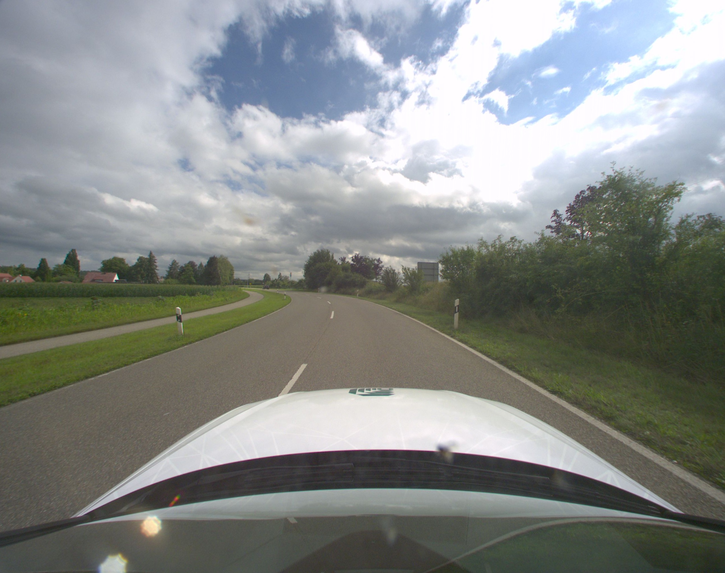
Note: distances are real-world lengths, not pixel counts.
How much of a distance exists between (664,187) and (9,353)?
17.4 metres

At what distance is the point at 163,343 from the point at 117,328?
22.7ft

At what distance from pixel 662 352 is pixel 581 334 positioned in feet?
6.26

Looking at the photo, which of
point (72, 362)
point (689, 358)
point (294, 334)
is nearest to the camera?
point (689, 358)

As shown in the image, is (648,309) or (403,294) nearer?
(648,309)

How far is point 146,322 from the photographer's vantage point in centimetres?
1404

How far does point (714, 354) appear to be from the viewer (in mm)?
4422

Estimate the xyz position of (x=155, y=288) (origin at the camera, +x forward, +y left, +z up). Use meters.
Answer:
(52.92, 41.36, -0.70)

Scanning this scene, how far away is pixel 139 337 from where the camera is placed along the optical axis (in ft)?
31.1

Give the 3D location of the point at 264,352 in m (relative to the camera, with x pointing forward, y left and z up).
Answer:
(6.64, 2.52, -1.65)

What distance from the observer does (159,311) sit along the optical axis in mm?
18170

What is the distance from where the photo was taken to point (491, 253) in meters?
12.9

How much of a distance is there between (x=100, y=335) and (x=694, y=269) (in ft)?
57.5

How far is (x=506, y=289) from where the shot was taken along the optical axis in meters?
10.5

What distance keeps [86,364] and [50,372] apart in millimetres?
531

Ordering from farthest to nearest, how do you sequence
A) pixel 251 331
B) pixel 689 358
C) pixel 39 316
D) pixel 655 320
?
pixel 39 316
pixel 251 331
pixel 655 320
pixel 689 358

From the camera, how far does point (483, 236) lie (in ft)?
43.2

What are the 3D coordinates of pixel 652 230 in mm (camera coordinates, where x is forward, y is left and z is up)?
(6574, -6915, 1310)

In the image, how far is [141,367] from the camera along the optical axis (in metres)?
5.66

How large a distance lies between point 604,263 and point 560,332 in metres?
2.63

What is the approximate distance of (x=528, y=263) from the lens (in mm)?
9890

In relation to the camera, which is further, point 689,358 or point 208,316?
point 208,316

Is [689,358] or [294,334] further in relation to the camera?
[294,334]
